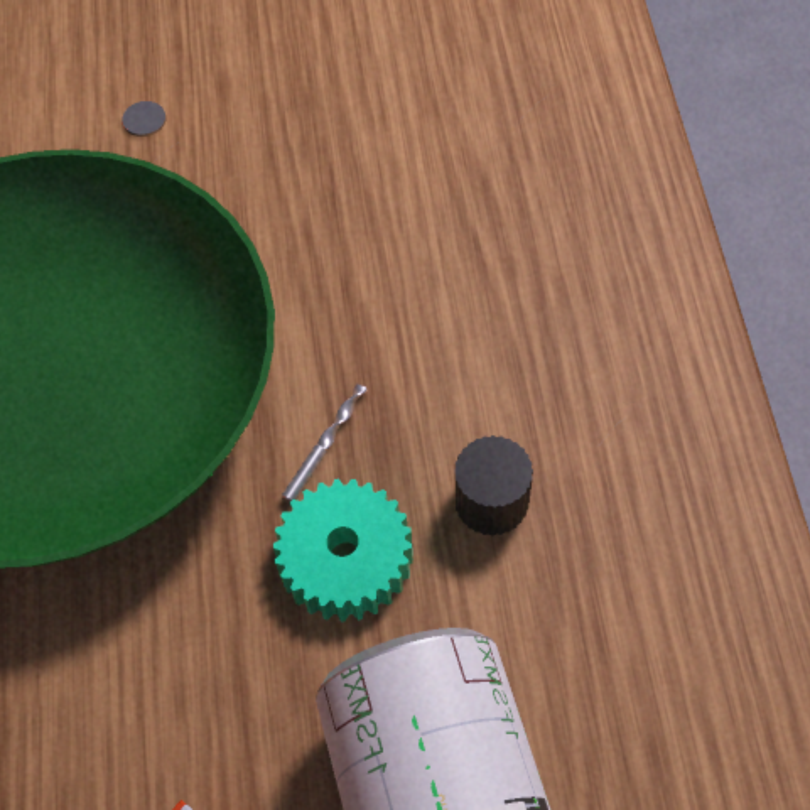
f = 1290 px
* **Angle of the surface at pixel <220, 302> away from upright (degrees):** 49
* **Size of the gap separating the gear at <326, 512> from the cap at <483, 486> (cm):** 2.1
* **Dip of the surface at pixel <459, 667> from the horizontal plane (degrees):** 29
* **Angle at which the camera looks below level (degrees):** 62
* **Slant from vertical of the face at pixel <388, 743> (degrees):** 66
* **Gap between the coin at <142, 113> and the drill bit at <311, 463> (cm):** 17.1
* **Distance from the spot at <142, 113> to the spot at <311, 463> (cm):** 20.8
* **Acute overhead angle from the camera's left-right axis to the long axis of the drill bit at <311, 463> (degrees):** 60
